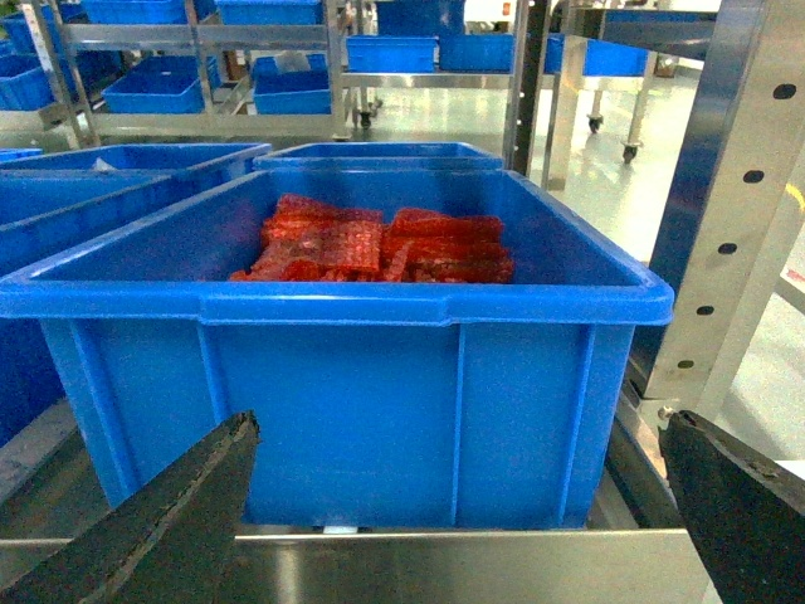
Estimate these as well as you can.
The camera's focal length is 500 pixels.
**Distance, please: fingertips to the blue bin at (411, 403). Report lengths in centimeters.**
Approx. 17.8 cm

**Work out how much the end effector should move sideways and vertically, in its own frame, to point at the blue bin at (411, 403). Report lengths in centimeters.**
Left 1.1 cm / down 11.2 cm

